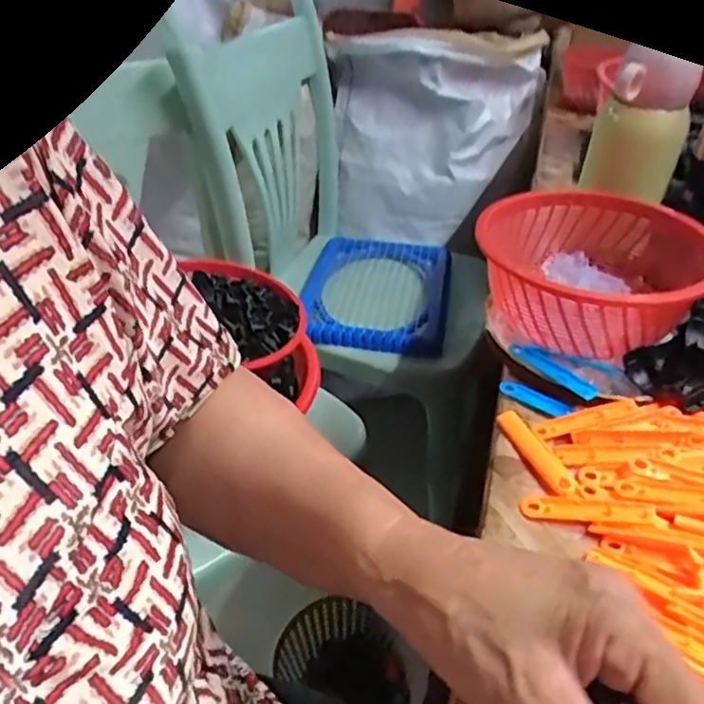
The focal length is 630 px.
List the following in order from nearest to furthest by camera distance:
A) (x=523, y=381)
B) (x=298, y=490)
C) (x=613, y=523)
(x=298, y=490) < (x=613, y=523) < (x=523, y=381)

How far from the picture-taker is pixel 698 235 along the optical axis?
50.2 cm

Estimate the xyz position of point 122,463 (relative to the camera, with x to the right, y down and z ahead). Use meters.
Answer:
(-0.083, 0.040, 0.229)

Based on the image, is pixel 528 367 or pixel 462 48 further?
pixel 462 48

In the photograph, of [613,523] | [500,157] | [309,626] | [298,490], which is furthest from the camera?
[500,157]

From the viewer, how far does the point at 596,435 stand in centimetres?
42.6

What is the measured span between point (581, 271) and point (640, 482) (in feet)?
0.748

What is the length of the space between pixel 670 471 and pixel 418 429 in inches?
24.44

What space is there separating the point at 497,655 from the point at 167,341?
0.205m

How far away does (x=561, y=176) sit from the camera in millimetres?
828

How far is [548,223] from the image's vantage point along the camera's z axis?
56.3cm

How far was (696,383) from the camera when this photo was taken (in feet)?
1.426

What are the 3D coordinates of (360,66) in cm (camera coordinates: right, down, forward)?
(1.5, -54.6, 121.2)

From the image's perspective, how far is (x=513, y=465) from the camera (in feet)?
1.371

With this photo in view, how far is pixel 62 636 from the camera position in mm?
196

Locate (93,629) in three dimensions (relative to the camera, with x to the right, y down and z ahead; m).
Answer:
(-0.084, 0.090, 0.204)

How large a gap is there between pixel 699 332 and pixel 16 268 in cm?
44.2

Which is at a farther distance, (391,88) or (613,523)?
(391,88)

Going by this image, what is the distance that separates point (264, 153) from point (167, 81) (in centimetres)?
21.0

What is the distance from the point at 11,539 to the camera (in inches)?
7.39

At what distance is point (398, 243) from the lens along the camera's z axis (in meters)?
1.195

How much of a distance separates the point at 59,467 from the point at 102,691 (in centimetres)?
7.3

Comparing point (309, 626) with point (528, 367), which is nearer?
point (528, 367)
